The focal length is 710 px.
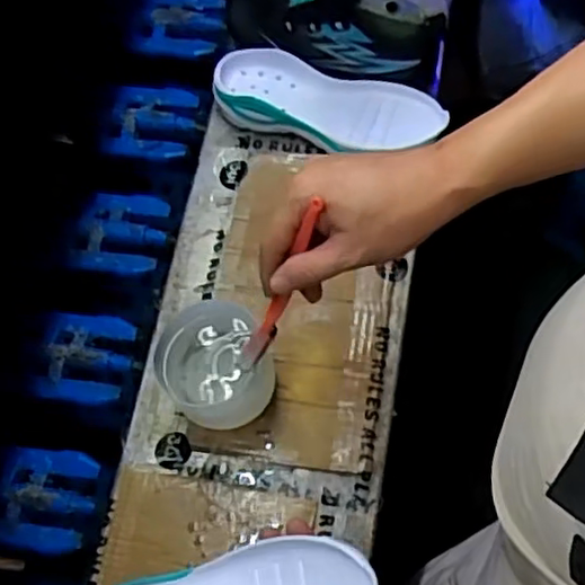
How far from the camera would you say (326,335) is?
66.6cm

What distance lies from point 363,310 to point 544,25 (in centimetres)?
56.1

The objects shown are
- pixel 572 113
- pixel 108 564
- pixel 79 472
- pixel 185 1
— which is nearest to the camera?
pixel 572 113

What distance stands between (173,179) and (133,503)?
0.493 m

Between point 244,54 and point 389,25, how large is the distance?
149 mm

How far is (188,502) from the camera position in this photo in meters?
0.613

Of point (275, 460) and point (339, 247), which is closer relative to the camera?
point (339, 247)

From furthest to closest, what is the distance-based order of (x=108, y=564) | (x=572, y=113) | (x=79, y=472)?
(x=79, y=472), (x=108, y=564), (x=572, y=113)

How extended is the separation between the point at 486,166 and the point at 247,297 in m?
0.326

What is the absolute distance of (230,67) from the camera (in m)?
0.761

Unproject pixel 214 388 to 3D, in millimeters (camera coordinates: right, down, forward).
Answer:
(-64, 81, 596)

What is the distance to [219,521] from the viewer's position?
603 millimetres

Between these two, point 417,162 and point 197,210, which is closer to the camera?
point 417,162

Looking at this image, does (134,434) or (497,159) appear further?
(134,434)

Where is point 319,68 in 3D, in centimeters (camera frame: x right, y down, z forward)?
(2.9, -22.6, 75.4)

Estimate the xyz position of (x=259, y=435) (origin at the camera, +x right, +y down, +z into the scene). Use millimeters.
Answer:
(-29, 129, 629)

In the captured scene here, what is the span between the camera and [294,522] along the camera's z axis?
0.598m

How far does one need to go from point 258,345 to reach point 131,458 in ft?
0.650

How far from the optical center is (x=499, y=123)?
414 millimetres

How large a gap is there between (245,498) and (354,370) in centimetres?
15.1

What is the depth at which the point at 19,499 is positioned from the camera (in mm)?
663

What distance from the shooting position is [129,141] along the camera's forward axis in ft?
2.676

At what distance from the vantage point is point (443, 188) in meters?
0.417
